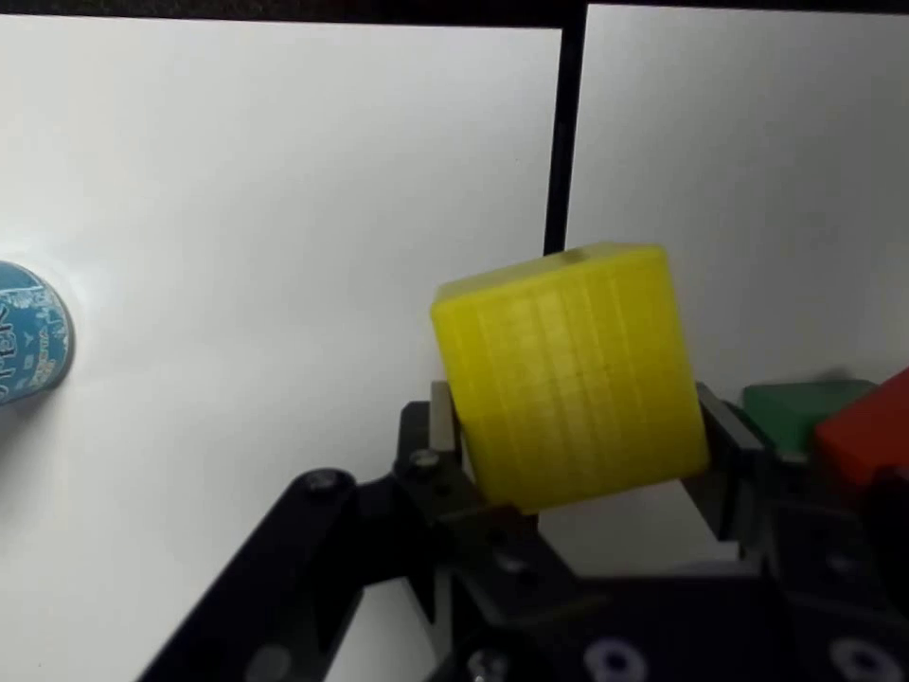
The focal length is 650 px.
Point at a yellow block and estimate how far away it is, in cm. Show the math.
Position in the image: (558, 330)
Endpoints: (455, 403), (684, 349)
Size in pixels = sqrt((684 - 455)^2 + (403 - 349)^2) = 235 px
Real size ≈ 5.2 cm
Distance = focal length * real size / size in pixels = 650 * 5.2 / 235 = 14.4 cm
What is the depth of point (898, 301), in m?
0.263
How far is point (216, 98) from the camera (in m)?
0.280
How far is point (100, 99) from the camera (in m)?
0.285
